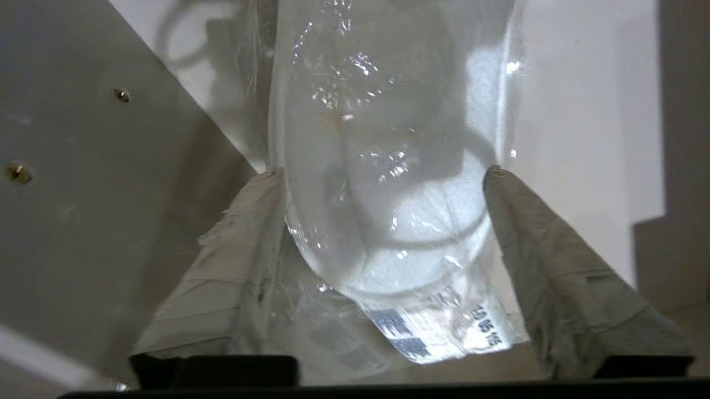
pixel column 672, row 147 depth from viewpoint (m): 0.229
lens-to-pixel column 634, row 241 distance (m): 0.281
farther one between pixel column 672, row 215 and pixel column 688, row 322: pixel column 688, row 322
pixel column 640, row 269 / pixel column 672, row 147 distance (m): 0.120
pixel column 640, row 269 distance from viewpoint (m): 0.297
